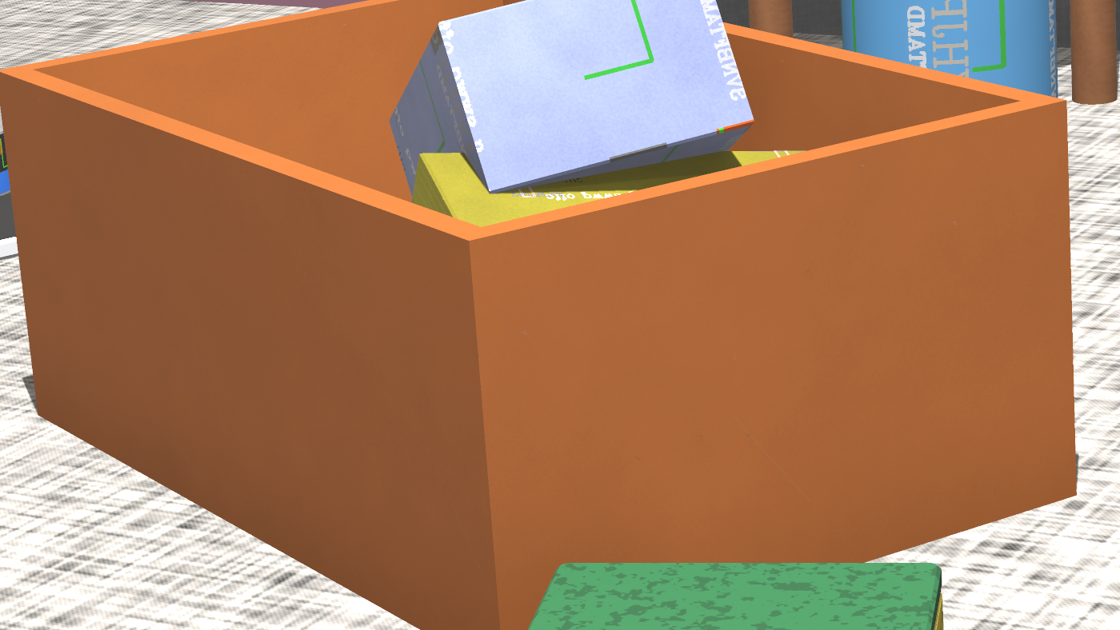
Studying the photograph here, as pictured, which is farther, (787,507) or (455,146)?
(455,146)

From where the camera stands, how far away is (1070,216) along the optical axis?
49.35 inches

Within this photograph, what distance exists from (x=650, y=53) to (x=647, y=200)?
0.108 meters

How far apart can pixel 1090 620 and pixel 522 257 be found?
18.3 cm

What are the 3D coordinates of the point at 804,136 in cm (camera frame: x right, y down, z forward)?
(7.7, -5.6, 102.2)

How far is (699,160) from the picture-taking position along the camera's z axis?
3.194ft

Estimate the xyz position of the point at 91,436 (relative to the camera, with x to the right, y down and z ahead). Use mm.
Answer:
(-154, 40, 1067)

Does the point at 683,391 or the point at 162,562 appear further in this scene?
the point at 162,562

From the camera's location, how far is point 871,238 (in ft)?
2.942

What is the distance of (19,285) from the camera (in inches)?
49.70

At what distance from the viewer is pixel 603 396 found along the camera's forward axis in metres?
0.858

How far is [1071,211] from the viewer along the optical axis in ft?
4.134

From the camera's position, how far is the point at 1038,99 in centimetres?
92.8

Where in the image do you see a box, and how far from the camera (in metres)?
(573,89), 0.944 metres

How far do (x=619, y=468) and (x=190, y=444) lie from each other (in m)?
0.187

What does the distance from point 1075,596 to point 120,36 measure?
94.3 cm

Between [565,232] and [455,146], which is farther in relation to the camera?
[455,146]

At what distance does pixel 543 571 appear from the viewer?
2.818ft
